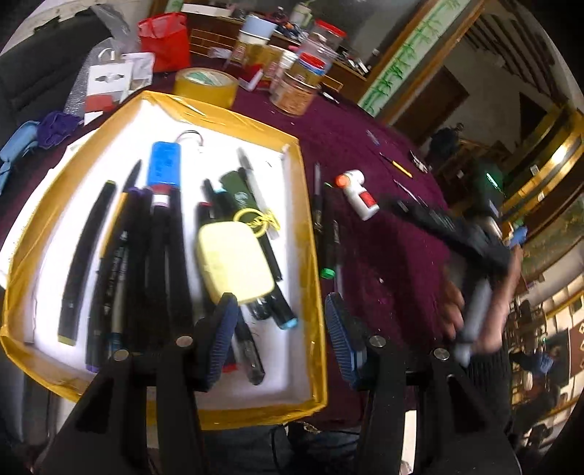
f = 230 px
### How far back is the thin pen at pixel (317, 190) relative to the pale yellow case at pixel (234, 263), as seen by the camera? Roughly is fine. Don't use digits.
one hundred fifty-six millimetres

### please estimate depth for the blue cylinder at pixel (164, 164)
Roughly is fine. Don't use digits.
one hundred ninety-two millimetres

### What is the distance between the camera and the green-capped marker at pixel (327, 272)? Roughly is fine. Don't use digits.
two hundred thirty-seven millimetres

### Is the surface at (120, 119) at a shallower depth than the surface at (241, 57)? True or false?
true

### Depth reading at the surface at (249, 218)? Roughly is fine. Don't use digits.
two hundred three millimetres

### Camera distance of the surface at (198, 86)? Roughly is fine. Don't use digits.
two hundred sixty-five millimetres

### Determine whether the surface at (158, 229) is positioned farther from the camera than the surface at (199, 72). True or false?
false

